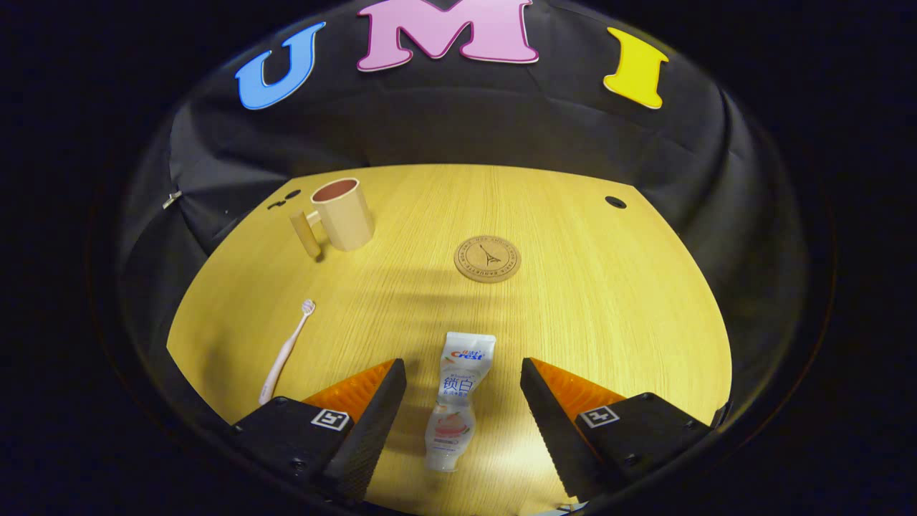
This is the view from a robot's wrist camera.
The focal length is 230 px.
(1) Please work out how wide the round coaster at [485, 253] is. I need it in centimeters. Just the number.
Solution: 9.2
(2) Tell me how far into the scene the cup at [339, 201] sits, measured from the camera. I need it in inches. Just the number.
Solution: 10.8
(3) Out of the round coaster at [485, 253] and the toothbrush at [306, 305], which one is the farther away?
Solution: round coaster
